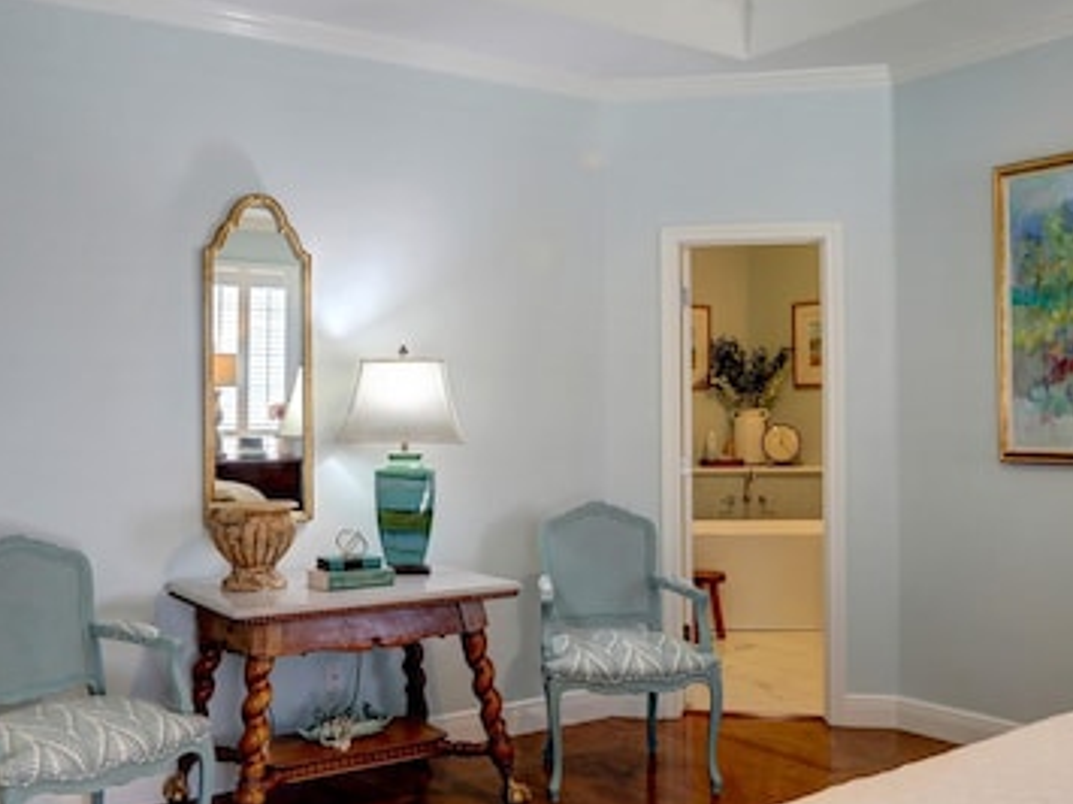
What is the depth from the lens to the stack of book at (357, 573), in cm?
360.4
